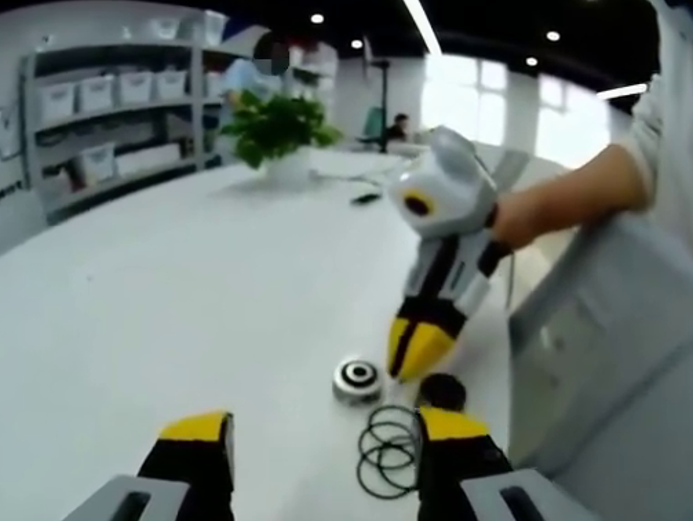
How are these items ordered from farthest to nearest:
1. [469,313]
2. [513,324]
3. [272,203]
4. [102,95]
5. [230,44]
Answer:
[230,44], [102,95], [272,203], [513,324], [469,313]

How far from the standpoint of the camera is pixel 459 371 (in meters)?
0.249

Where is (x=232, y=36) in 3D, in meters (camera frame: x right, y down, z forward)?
(-1.245, -2.684, 2.508)

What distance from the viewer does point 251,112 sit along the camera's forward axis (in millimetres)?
754

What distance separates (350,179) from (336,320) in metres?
0.773

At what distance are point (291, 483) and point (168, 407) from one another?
0.391 ft

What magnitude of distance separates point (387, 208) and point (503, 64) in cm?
518.6

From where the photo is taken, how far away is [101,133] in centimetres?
163.8

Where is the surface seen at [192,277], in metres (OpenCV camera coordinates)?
(-0.215, 0.022, 0.369)

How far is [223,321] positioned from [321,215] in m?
0.378

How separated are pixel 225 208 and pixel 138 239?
0.755 ft

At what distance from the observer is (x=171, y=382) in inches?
8.18

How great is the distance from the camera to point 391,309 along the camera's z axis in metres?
0.335

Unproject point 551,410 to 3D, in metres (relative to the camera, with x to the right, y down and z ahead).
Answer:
(0.191, 0.129, 0.191)

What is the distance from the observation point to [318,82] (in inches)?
156.25

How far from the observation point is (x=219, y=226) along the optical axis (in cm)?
55.2

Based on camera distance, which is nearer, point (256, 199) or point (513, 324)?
point (513, 324)

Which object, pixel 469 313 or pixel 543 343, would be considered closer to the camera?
pixel 469 313

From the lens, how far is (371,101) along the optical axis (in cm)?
466.6

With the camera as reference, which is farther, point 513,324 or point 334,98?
point 334,98

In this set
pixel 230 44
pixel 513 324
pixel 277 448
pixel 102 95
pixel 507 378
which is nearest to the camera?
pixel 277 448

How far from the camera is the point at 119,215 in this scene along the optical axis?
637 millimetres

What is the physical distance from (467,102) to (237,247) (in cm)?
516.0
